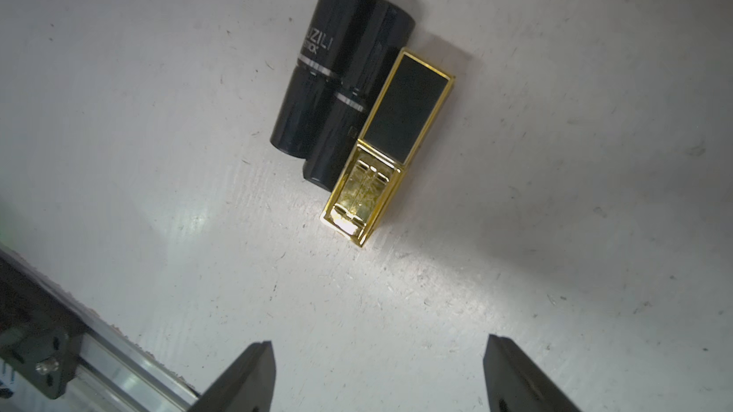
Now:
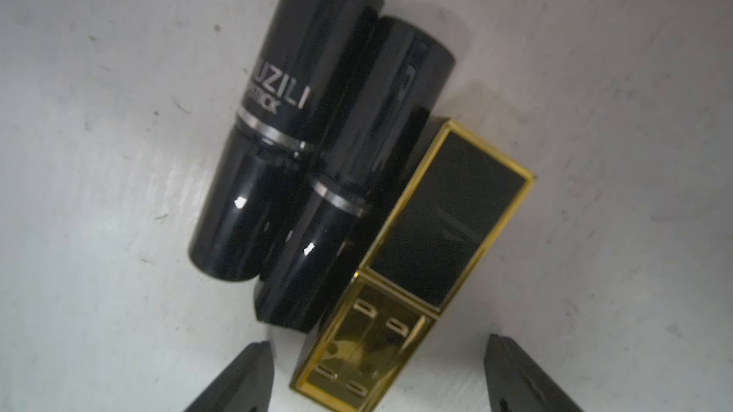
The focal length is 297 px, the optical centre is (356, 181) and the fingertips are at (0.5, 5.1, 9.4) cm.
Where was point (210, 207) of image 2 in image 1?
[282, 112]
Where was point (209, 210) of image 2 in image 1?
[282, 114]
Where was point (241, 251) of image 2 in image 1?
[298, 140]
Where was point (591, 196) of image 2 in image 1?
[521, 107]
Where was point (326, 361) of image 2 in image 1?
[342, 200]
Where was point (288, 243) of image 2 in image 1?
[322, 133]
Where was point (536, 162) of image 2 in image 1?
[480, 86]
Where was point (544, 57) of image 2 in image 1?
[479, 16]
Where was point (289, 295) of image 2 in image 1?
[322, 161]
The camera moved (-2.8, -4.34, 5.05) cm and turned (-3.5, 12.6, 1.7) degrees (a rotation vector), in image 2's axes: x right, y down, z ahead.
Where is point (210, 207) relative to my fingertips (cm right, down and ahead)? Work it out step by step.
Match in image 1: (282, 112)
Lens distortion: small
Without the rotation = (282, 112) rotated by (3.5, -12.6, -1.7) degrees = (203, 89)
Parallax in y = 89 - 207 = -118 px
Pixels from centre = 89 - 181 = -92 px
Depth = (focal length * move down - pixels from centre * move ahead) / parallax = (297 * (-4.34) - (-92) * 5.05) / (-118) = (-1288.98 - (-464.6)) / (-118) = -824.38 / (-118) = 7.0 cm
Right of the camera = (x - centre x) * depth / focal length = (210 - 356) * 7.0 / 297 = -3.4 cm
Down from the camera = (y - centre y) * depth / focal length = (207 - 181) * 7.0 / 297 = 0.6 cm
From the fingertips = (right, down, depth) - fingertips = (-3.4, 0.6, 7.0) - (0.5, 5.1, 9.4) = (-3.9, -4.5, -2.4) cm
Between the fingers? no
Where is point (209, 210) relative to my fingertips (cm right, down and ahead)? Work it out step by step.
Match in image 1: (282, 114)
Lens distortion: small
Without the rotation = (282, 114) rotated by (3.5, -12.6, -1.7) degrees = (203, 91)
Parallax in y = 91 - 210 = -119 px
Pixels from centre = 91 - 181 = -90 px
Depth = (focal length * move down - pixels from centre * move ahead) / parallax = (297 * (-4.34) - (-90) * 5.05) / (-119) = (-1288.98 - (-454.5)) / (-119) = -834.48 / (-119) = 7.0 cm
Right of the camera = (x - centre x) * depth / focal length = (209 - 356) * 7.0 / 297 = -3.5 cm
Down from the camera = (y - centre y) * depth / focal length = (210 - 181) * 7.0 / 297 = 0.7 cm
From the fingertips = (right, down, depth) - fingertips = (-3.5, 0.7, 7.0) - (0.5, 5.1, 9.4) = (-4.0, -4.4, -2.4) cm
Between the fingers? no
